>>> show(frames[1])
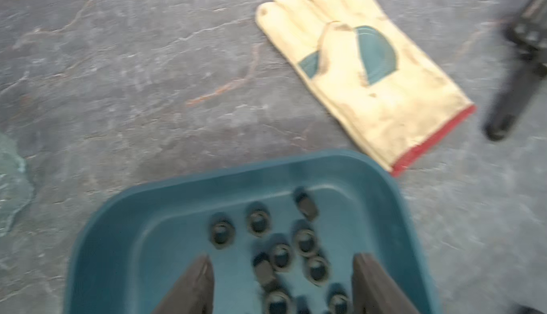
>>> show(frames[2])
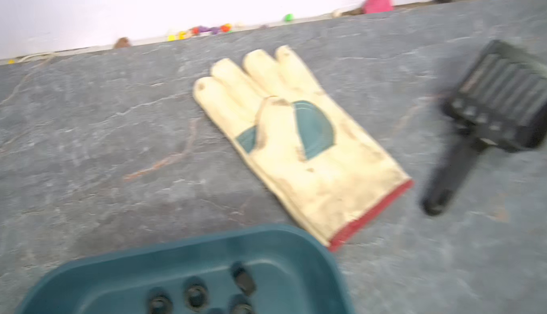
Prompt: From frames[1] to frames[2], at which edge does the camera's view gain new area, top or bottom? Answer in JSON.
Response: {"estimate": "top"}

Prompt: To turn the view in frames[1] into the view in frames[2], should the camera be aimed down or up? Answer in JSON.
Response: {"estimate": "up"}

